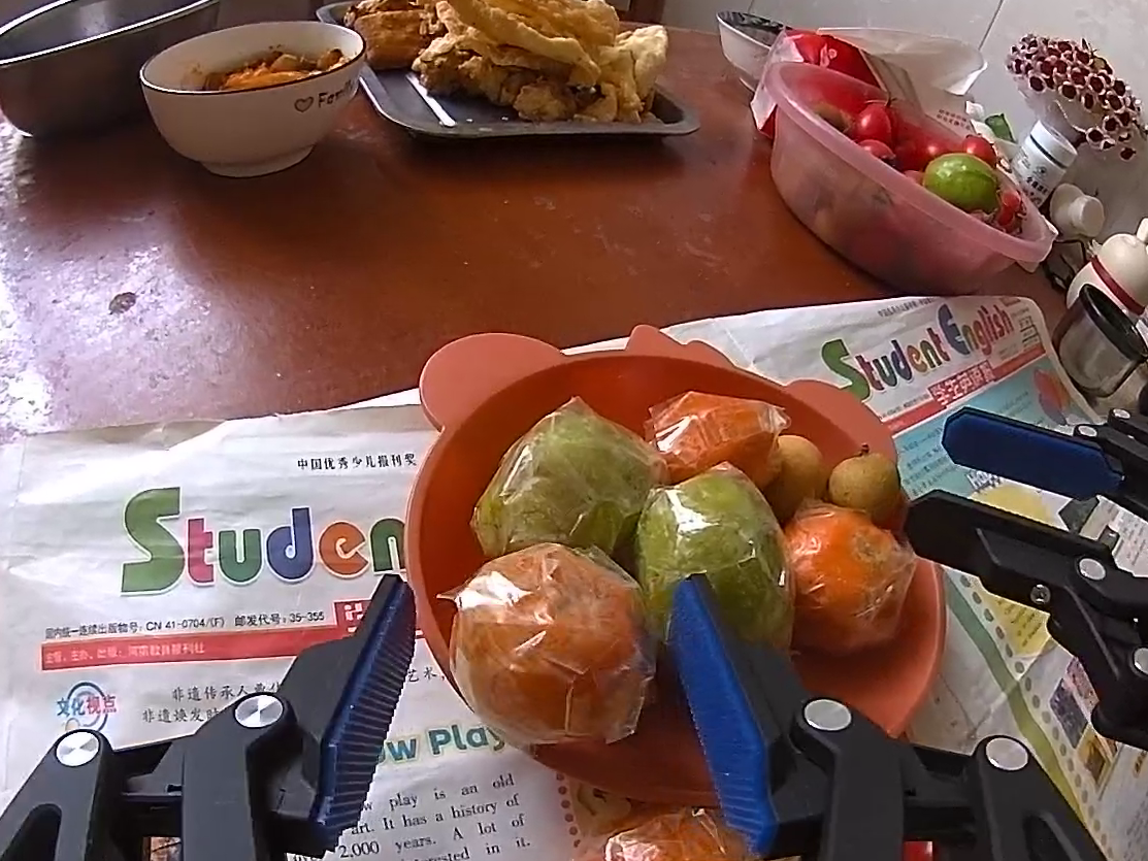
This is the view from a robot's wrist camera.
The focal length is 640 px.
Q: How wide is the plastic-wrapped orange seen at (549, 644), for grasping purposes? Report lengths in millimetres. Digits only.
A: 37
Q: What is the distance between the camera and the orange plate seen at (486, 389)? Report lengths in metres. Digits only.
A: 0.176
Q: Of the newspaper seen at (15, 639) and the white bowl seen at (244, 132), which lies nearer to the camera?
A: newspaper
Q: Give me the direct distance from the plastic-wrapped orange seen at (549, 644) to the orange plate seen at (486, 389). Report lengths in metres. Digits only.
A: 0.088
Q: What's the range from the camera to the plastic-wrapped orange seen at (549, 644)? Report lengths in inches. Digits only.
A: 4.1
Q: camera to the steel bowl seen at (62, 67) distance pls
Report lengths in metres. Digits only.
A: 0.222
